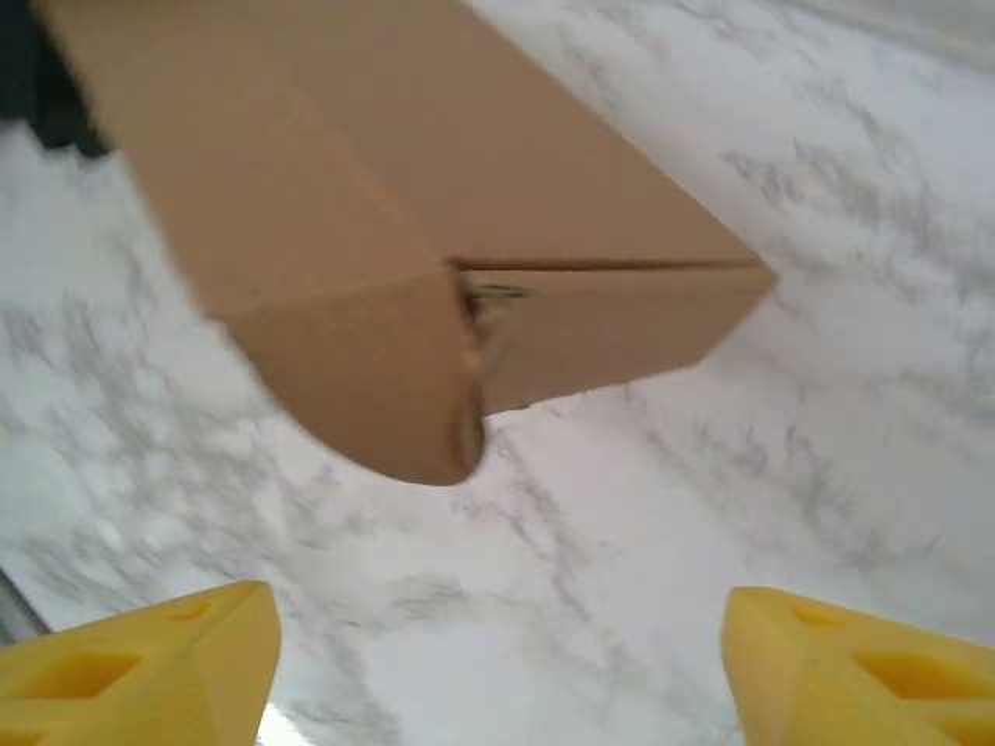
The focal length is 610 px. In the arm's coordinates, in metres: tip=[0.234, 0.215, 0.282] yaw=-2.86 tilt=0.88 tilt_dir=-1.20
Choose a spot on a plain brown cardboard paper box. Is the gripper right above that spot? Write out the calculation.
Plain brown cardboard paper box: at (429, 247)
Going straight down, the gripper lands at: (555, 656)
Offset right in the image ≈ -0.016 m
Offset up in the image ≈ 0.071 m
Image right, in the arm's axes = (cos(yaw), sin(yaw)) = (cos(-2.86), sin(-2.86)) = (-0.961, -0.278)
Image up, in the arm's axes = (-sin(yaw), cos(yaw)) = (0.278, -0.961)
Move = offset right · image right + offset up · image up = -0.016 · (-0.961, -0.278) + 0.071 · (0.278, -0.961) = (0.035, -0.064) m
New position = tip + move = (0.234, 0.215) + (0.035, -0.064) = (0.269, 0.151) m
Distance to move = √(0.035² + (-0.064)²) = 0.073 m
Lined up (within 0.02 m)? 0.073 ≥ 0.02, so no
